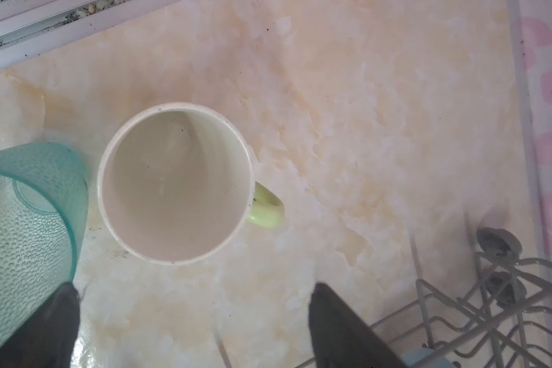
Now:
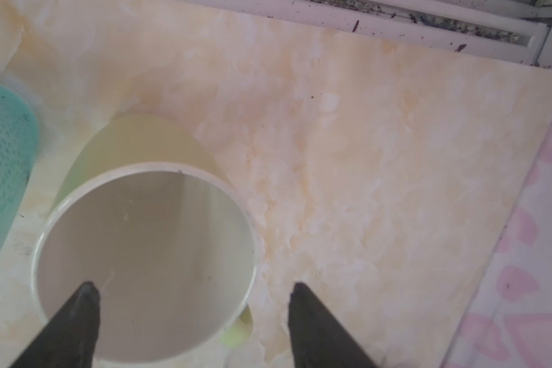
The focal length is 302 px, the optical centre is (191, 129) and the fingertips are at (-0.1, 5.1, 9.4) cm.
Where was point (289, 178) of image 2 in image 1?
[284, 100]
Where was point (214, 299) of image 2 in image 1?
[237, 194]
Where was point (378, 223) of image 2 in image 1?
[385, 99]
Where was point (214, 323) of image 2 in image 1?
[242, 208]
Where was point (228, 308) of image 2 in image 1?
[246, 193]
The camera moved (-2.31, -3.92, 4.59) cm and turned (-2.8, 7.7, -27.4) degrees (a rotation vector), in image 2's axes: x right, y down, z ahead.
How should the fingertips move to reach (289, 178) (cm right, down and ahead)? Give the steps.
Match in image 1: (284, 100)
Lens distortion: small, but non-square pixels can throw off triangulation
Depth by eye ≈ 23.3 cm
Right of the camera ≈ 7.6 cm
Down from the camera ≈ 3.5 cm
From the fingertips = (right, down, depth) - fingertips = (7.6, 3.5, 23.3) - (-0.1, 5.1, 9.4) = (7.7, -1.6, 13.9) cm
If I closed now, would that point be between the fingertips? no
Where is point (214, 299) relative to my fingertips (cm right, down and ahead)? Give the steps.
Match in image 1: (237, 194)
Lens distortion: small
Corrected for the turn = (237, 194) rotated by (2.8, -7.7, 27.4) degrees = (166, 183)
Disparity in y = 183 - 299 = -116 px
Pixels from centre = 183 - 129 = 54 px
Depth = (focal length × move down - pixels from centre × move ahead) / disparity = (302 × (-3.92) - 54 × 4.59) / (-116) = (-1183.84 - 247.86) / (-116) = -1431.7 / (-116) = 12.3 cm
Right of the camera ≈ 1.0 cm
Down from the camera ≈ 6.5 cm
From the fingertips = (right, down, depth) - fingertips = (1.0, 6.5, 12.3) - (-0.1, 5.1, 9.4) = (1.1, 1.4, 2.9) cm
If I closed now, would that point be between the fingertips? no
